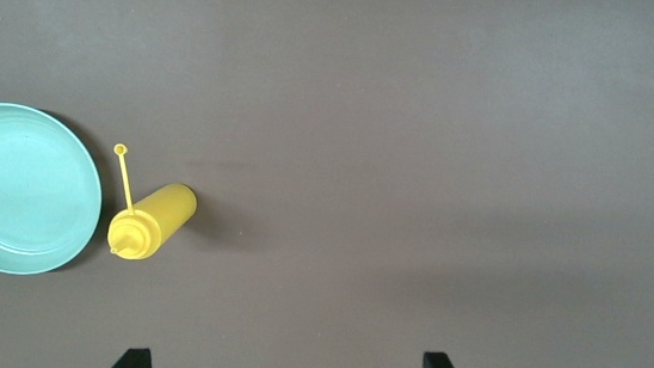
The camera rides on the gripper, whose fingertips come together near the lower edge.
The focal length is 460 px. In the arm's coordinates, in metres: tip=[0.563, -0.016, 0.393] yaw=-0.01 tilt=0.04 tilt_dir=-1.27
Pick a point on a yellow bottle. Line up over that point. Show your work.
Yellow bottle: pixel (140, 230)
Spot straight below the gripper: (305, 192)
Error right in the picture ≈ -0.144 m
Error up in the picture ≈ -0.008 m
Picture right, in the arm's axes = (cos(yaw), sin(yaw)) = (cos(-0.01), sin(-0.01)) = (1.000, -0.010)
Picture up, in the arm's axes = (-sin(yaw), cos(yaw)) = (0.010, 1.000)
Move = error right · picture right + error up · picture up = -0.144 · (1.000, -0.010) + (-0.008) · (0.010, 1.000) = (-0.144, -0.007) m
Target = tip + move = (0.563, -0.016) + (-0.144, -0.007) = (0.419, -0.023) m
Distance to move = √((-0.144)² + (-0.007)²) = 0.144 m
Lined up before the move (within 0.02 m)? 0.144 ≥ 0.02, so no
